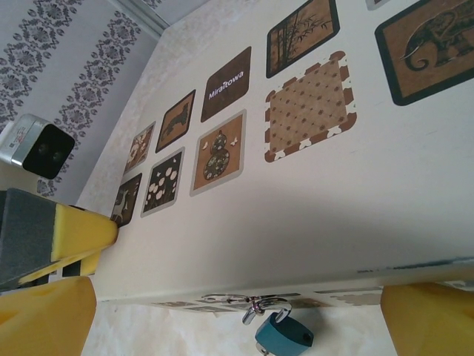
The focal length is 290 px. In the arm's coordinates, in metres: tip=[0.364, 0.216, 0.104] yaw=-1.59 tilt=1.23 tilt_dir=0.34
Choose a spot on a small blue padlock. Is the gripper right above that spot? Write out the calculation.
Small blue padlock: at (285, 337)
Going straight down, the gripper lands at: (263, 298)
Offset right in the picture ≈ -0.030 m, ignoring height (the point only appears right of the landing spot because of the viewpoint)
Offset up in the picture ≈ -0.005 m
Picture right, in the arm's axes = (cos(yaw), sin(yaw)) = (cos(-1.59), sin(-1.59)) = (-0.019, -1.000)
Picture up, in the arm's axes = (-sin(yaw), cos(yaw)) = (1.000, -0.019)
Move = offset right × picture right + offset up × picture up = -0.030 × (-0.019, -1.000) + (-0.005) × (1.000, -0.019) = (-0.004, 0.030) m
Target = tip + move = (0.364, 0.216) + (-0.004, 0.030) = (0.360, 0.246) m
Length of the move = √((-0.004)² + 0.030²) = 0.030 m
Lined up (within 0.02 m)? 0.030 ≥ 0.02, so no
